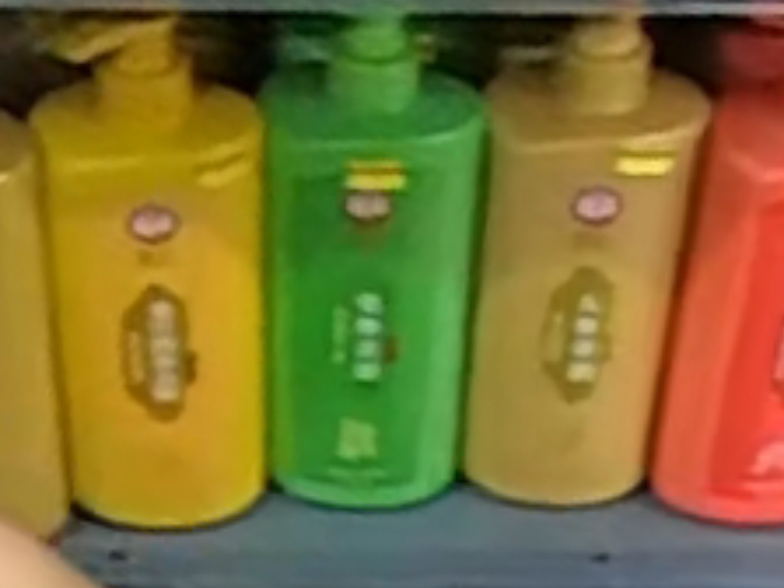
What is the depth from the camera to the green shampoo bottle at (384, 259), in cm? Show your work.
Opposite edges: (368, 15), (384, 509)
Real span across the view: about 20.4 cm
Apparent span = sqrt((384 - 368)^2 + (509 - 15)^2) = 494 px
Focal length: about 1990 px
Depth = focal length * real span / apparent span = 1990 * 20.4 / 494 = 82.2 cm
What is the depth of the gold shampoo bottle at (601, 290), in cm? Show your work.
Opposite edges: (604, 16), (570, 506)
Real span across the view: about 20.4 cm
Apparent span = sqrt((604 - 570)^2 + (506 - 16)^2) = 491 px
Depth = focal length * real span / apparent span = 1990 * 20.4 / 491 = 82.7 cm
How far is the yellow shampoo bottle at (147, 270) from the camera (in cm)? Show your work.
Opposite edges: (141, 16), (160, 530)
Real span across the view: about 20.6 cm
Apparent span = sqrt((160 - 141)^2 + (530 - 16)^2) = 514 px
Depth = focal length * real span / apparent span = 1990 * 20.6 / 514 = 79.8 cm
